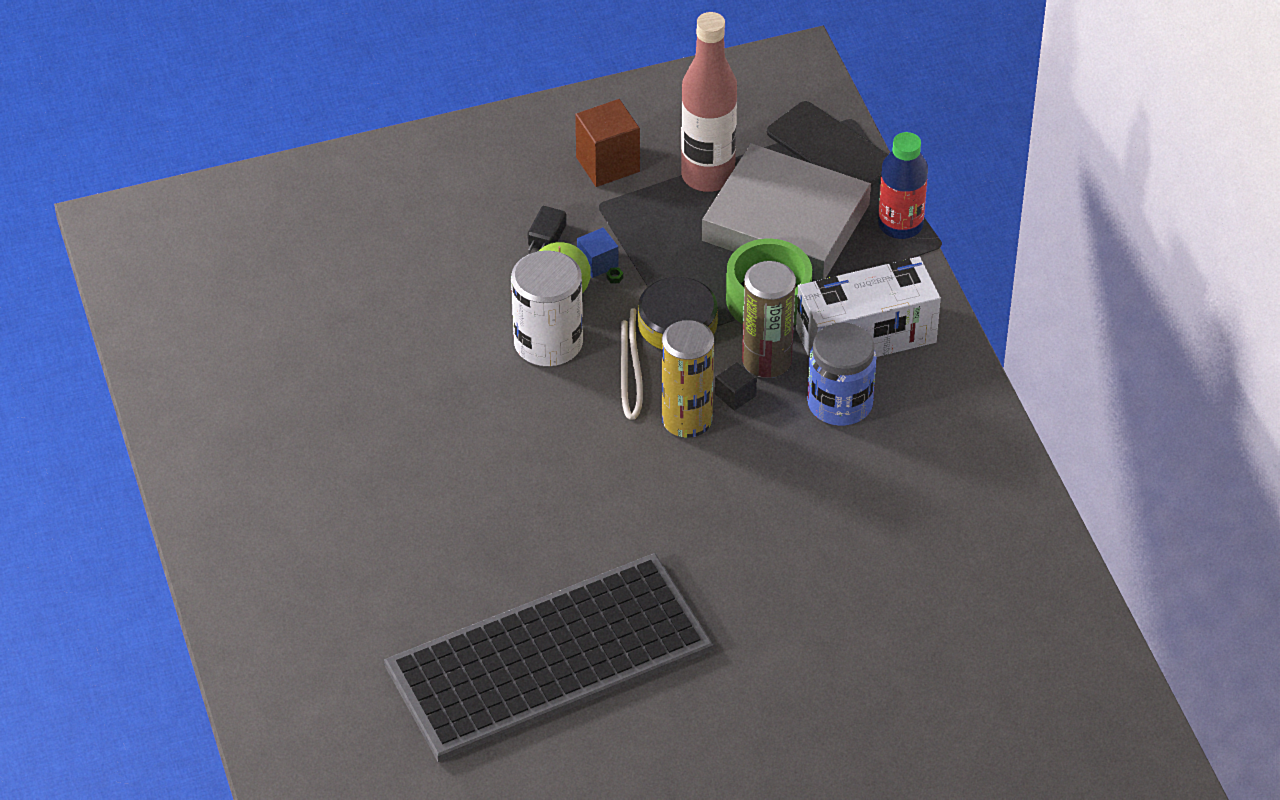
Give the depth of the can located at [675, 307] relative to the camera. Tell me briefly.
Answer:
The camera is 3.77m from the can located at [675, 307].
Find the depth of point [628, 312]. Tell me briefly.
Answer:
3.81m or so.
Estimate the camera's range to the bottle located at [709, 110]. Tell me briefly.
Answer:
About 3.83m from the camera.
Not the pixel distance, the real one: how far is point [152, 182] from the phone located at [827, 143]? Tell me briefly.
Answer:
Roughly 0.76m.
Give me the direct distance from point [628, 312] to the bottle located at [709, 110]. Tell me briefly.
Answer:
Straight line: 0.24m.
